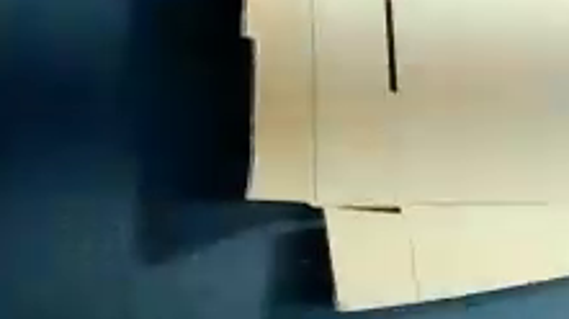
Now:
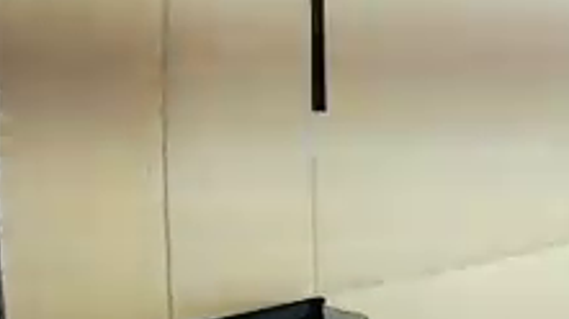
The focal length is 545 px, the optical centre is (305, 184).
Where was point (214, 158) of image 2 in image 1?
[340, 119]
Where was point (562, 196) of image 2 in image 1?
[557, 174]
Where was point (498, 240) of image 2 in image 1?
[512, 198]
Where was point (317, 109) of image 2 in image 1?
[395, 96]
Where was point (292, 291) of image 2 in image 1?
[384, 210]
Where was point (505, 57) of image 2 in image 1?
[509, 73]
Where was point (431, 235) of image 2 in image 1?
[467, 186]
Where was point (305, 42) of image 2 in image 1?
[386, 55]
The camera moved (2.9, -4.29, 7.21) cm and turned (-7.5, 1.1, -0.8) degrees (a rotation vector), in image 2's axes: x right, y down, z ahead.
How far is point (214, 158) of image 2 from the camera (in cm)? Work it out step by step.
Same point in image 1: (340, 119)
Lens distortion: small
Corrected for the turn = (340, 119) rotated by (7.5, -1.1, 0.8) degrees = (332, 46)
Disparity in x = 332 - 214 = 118 px
Pixels from centre = 332 - 305 = 27 px
Depth = (focal length * move right - pixels from centre * move ahead) / disparity = (545 * 2.9 - 27 * 7.21) / 118 = (1580.5 - 194.67) / 118 = 1385.83 / 118 = 11.7 cm
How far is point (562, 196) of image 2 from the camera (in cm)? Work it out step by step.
Same point in image 1: (557, 174)
Lens distortion: too large to triangulate
Depth by eye: about 19.4 cm
